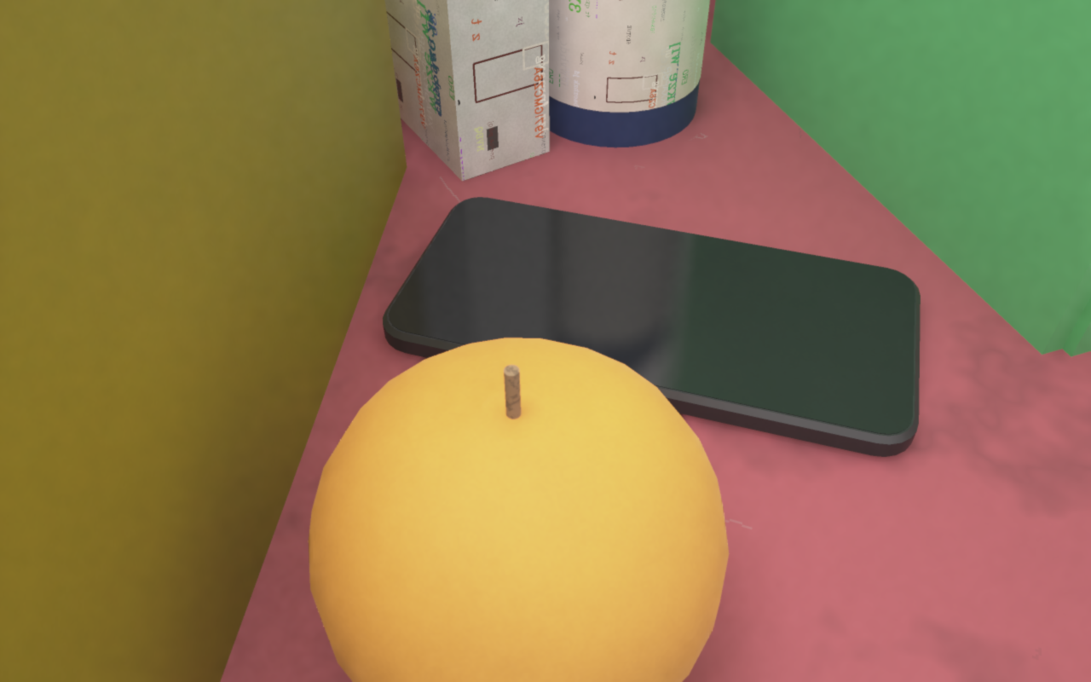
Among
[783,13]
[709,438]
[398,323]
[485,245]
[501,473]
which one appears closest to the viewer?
[501,473]

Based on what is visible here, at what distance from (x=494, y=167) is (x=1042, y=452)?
0.648ft

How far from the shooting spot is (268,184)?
0.200 meters

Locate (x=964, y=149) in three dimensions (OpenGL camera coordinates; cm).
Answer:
(12.5, 5.7, -26.9)

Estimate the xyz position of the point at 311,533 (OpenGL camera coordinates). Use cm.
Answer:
(-4.2, -3.4, -16.0)

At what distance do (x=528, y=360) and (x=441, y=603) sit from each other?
0.045 metres

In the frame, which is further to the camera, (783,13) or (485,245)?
(783,13)

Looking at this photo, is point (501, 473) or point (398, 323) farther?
point (398, 323)

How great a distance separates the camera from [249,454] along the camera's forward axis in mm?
198

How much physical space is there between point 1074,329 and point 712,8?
24.2 cm

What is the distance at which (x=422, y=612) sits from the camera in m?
0.136

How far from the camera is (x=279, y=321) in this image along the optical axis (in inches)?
8.35

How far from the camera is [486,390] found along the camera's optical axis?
0.152 meters

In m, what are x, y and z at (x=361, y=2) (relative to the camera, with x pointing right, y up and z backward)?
(-0.054, 0.099, -0.263)

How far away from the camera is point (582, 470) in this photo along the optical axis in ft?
0.464

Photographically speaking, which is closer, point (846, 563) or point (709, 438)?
point (846, 563)

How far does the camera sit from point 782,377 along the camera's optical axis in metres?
0.241

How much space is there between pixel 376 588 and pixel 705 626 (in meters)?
0.056

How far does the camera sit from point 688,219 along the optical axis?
0.306 metres

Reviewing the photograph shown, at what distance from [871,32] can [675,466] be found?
209 millimetres

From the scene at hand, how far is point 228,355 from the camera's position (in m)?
0.184

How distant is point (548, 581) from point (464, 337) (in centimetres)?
12.7

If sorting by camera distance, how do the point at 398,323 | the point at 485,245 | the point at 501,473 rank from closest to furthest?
1. the point at 501,473
2. the point at 398,323
3. the point at 485,245
